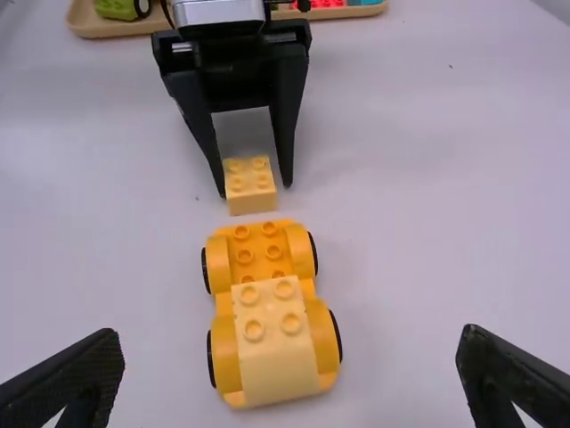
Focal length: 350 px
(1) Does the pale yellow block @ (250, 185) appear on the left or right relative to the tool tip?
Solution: left
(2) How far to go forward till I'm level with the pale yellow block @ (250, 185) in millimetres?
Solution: 143 millimetres
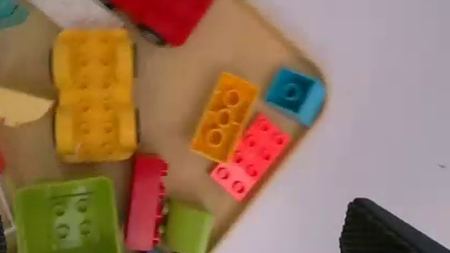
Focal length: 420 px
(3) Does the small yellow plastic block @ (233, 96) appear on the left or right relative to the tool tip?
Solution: right
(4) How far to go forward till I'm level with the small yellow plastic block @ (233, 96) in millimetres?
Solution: 211 millimetres
